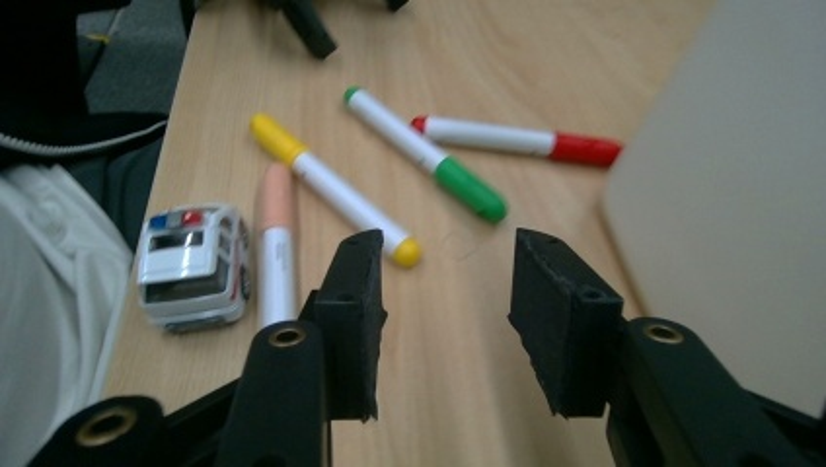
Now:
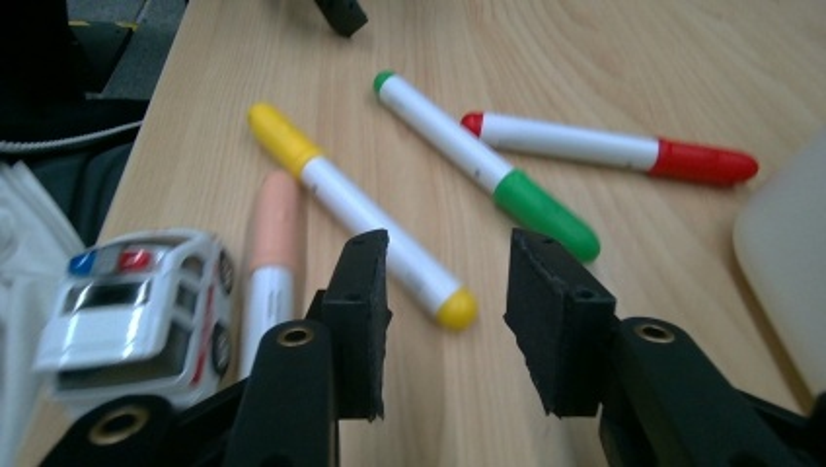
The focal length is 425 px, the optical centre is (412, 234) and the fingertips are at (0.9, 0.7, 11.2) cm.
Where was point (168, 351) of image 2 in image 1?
[217, 274]
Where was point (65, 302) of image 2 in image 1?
[149, 245]
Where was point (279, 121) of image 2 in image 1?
[274, 127]
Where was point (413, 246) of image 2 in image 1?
[377, 211]
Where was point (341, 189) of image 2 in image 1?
[323, 175]
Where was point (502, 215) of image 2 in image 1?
[441, 190]
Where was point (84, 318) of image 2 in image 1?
[163, 254]
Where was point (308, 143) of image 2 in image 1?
[297, 142]
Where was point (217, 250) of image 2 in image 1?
[238, 216]
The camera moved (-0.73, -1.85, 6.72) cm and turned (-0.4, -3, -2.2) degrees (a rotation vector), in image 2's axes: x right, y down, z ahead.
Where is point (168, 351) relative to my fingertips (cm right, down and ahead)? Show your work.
In image 1: (217, 274)
Lens distortion: small
Without the rotation = (217, 274) rotated by (0.4, 3, 2.2) degrees = (242, 263)
Disparity in y = 263 − 351 = -88 px
Pixels from centre = 263 − 234 = 29 px
Depth = (focal length × move down − pixels from centre × move ahead) ÷ disparity = (425 × (-1.85) − 29 × 6.72) ÷ (-88) = (-786.25 − 194.88) ÷ (-88) = -981.13 ÷ (-88) = 11.1 cm
Right of the camera = (x − centre x) × depth ÷ focal length = (168 − 412) × 11.1 ÷ 425 = -6.4 cm
Down from the camera = (y − centre y) × depth ÷ focal length = (351 − 234) × 11.1 ÷ 425 = 3.1 cm
Offset = (right, down, depth) − fingertips = (-6.4, 3.1, 11.1) − (0.9, 0.7, 11.2) = (-7.3, 2.4, -0.1) cm
Between the fingers? no
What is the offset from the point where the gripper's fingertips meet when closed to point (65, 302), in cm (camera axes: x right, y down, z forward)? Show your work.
In image 1: (149, 245)
Lens distortion: small
Without the rotation = (149, 245) rotated by (0.4, 3, 2.2) degrees = (179, 232)
Disparity in x = 179 − 65 = 114 px
Pixels from centre = 179 − 412 = -233 px
Depth = (focal length × move right − pixels from centre × move ahead) ÷ disparity = (425 × (-0.73) − (-233) × 6.72) ÷ 114 = (-310.25 − (-1565.76)) ÷ 114 = 1255.51 ÷ 114 = 11.0 cm
Right of the camera = (x − centre x) × depth ÷ focal length = (65 − 412) × 11.0 ÷ 425 = -9.0 cm
Down from the camera = (y − centre y) × depth ÷ focal length = (302 − 234) × 11.0 ÷ 425 = 1.8 cm
Offset = (right, down, depth) − fingertips = (-9.0, 1.8, 11.0) − (0.9, 0.7, 11.2) = (-9.9, 1.1, -0.2) cm
Between the fingers? no
